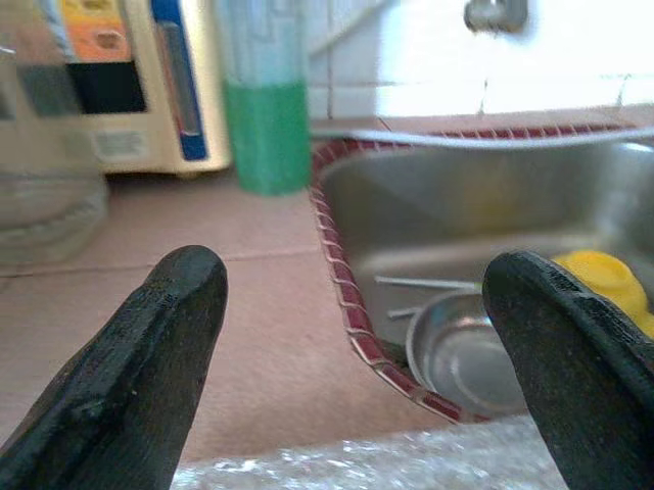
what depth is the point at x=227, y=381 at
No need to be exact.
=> 18 centimetres
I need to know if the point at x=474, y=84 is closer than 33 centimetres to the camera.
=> No
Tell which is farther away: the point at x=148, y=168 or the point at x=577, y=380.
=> The point at x=148, y=168
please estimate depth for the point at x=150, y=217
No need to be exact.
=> 29 centimetres
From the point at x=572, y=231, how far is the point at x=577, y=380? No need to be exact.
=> 51 centimetres
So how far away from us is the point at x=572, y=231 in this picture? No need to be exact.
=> 50 centimetres
